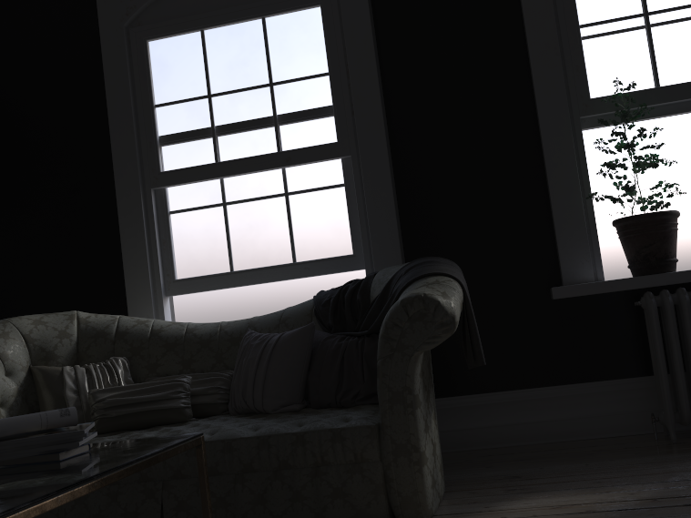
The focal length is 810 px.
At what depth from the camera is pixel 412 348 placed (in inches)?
132

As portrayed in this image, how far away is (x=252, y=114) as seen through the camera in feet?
17.3

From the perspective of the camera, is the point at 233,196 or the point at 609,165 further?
the point at 233,196

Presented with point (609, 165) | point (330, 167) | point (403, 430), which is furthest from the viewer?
point (330, 167)

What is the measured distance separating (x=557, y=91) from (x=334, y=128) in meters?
1.39

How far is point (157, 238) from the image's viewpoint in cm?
534

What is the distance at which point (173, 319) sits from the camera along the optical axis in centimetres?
573

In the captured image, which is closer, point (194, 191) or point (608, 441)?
point (608, 441)

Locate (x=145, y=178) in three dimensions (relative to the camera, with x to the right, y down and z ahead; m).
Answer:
(-1.33, -0.53, 5.38)

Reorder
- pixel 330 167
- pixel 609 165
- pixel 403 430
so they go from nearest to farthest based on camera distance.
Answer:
pixel 403 430 < pixel 609 165 < pixel 330 167

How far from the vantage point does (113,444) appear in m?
2.56

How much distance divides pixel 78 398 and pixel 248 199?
1.69 metres

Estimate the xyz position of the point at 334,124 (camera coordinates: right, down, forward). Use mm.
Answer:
(-70, -859, 5143)

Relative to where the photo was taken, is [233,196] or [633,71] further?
[233,196]

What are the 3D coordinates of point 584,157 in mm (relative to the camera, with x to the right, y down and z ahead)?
(1419, -601, 4773)

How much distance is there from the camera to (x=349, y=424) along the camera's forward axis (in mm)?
3451

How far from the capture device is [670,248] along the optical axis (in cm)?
449

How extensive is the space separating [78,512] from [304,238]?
221cm

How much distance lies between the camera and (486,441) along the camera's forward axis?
4.87m

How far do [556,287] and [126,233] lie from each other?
2780mm

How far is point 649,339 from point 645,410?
45 centimetres

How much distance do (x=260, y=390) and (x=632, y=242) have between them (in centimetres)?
223

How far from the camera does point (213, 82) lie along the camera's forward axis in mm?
5336
